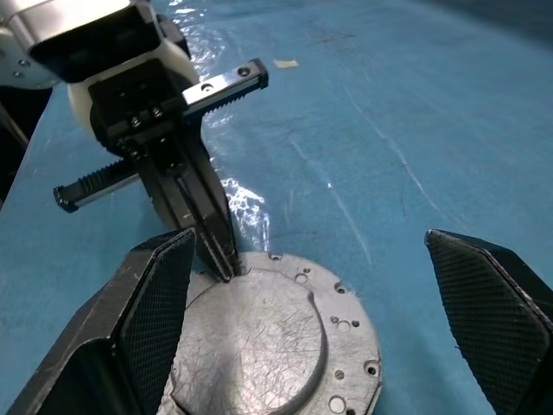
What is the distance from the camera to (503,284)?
0.069 metres

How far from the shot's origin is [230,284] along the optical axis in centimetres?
14.5

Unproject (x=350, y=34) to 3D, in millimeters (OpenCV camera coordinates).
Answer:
(110, -248, 472)

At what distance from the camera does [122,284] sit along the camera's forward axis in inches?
2.66

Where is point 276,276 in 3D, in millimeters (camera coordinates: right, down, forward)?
(2, 28, 147)

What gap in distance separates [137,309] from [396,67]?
0.402 meters

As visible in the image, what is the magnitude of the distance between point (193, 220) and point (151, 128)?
0.045 metres

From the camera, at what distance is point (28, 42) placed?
115 millimetres

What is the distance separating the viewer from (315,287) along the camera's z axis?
150 mm

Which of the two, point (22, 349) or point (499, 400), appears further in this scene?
point (22, 349)

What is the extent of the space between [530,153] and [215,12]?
1.804 ft

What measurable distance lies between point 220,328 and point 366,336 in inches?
2.23

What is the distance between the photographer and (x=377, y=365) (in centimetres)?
12.4

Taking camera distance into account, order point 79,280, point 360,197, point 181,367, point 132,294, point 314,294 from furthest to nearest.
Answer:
point 360,197
point 79,280
point 314,294
point 181,367
point 132,294

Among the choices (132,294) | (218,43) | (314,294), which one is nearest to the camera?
(132,294)

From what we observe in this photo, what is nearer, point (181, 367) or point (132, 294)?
point (132, 294)

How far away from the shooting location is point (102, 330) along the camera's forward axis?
0.189ft

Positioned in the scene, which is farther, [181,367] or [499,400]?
[181,367]

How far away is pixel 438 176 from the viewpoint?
0.795 ft

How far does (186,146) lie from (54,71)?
0.191ft

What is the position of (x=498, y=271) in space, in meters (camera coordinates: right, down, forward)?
(0.048, 0.013, 0.072)

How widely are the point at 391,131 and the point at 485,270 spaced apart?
235 mm

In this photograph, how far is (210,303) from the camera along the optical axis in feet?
0.458
